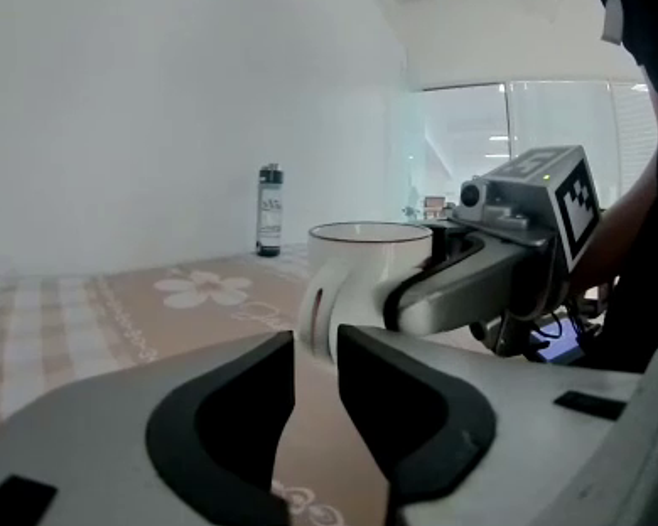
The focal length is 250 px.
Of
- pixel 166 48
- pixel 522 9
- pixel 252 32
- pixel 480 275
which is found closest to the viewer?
pixel 480 275

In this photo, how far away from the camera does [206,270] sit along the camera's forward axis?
519 mm

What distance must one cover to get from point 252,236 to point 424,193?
1833 millimetres

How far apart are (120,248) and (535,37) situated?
2.99 metres

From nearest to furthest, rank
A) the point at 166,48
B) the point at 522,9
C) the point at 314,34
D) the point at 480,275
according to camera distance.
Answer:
the point at 480,275 → the point at 166,48 → the point at 314,34 → the point at 522,9

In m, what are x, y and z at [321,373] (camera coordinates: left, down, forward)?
(0.007, 0.117, 0.267)

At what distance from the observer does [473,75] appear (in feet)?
5.46

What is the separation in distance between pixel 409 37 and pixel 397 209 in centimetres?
170.1

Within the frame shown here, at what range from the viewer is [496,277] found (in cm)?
12.0

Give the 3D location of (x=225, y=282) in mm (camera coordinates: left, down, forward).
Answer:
(196, 42, 470)

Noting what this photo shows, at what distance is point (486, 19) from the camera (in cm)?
134.7

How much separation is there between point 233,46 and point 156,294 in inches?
25.14

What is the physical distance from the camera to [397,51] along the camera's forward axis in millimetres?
1345

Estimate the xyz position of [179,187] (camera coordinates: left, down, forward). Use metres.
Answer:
(0.340, -0.157, 0.503)

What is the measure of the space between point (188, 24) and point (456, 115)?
2.46 metres

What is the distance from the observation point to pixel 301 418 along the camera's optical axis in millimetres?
206

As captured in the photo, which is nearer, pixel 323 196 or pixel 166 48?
pixel 166 48

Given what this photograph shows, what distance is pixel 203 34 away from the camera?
41.2 cm

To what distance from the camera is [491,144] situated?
2015mm

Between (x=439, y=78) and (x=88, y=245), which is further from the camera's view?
(x=439, y=78)

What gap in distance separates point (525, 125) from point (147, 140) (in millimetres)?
2766

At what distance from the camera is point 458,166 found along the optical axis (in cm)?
226.7

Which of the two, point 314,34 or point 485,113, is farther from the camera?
point 485,113
